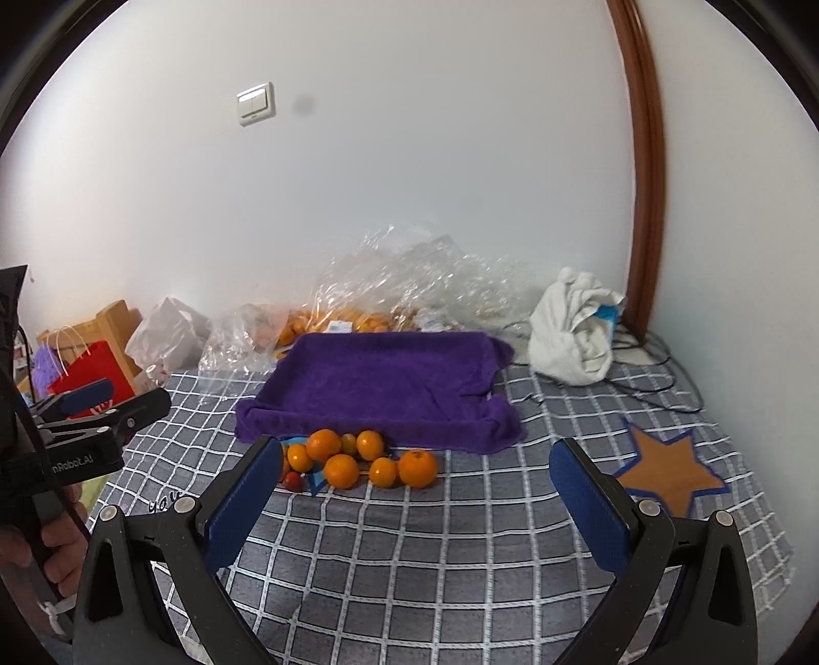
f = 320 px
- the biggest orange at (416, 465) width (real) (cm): 4
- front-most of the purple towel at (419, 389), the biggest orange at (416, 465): biggest orange
